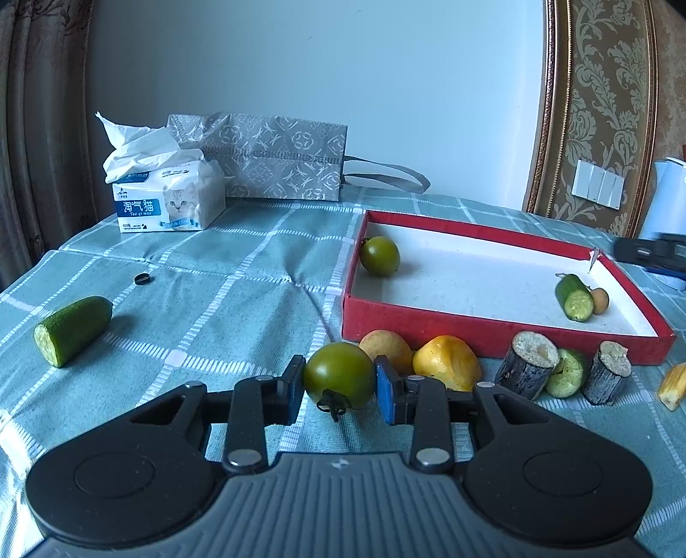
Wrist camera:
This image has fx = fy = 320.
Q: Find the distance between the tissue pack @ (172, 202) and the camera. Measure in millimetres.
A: 331mm
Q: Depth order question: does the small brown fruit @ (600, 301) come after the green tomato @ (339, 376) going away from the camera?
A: Yes
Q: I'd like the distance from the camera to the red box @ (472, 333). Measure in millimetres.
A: 187mm
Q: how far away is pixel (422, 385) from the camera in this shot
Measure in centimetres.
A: 9.6cm
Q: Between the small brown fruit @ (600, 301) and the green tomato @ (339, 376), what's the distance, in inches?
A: 11.5in
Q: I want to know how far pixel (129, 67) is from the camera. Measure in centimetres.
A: 60.2cm
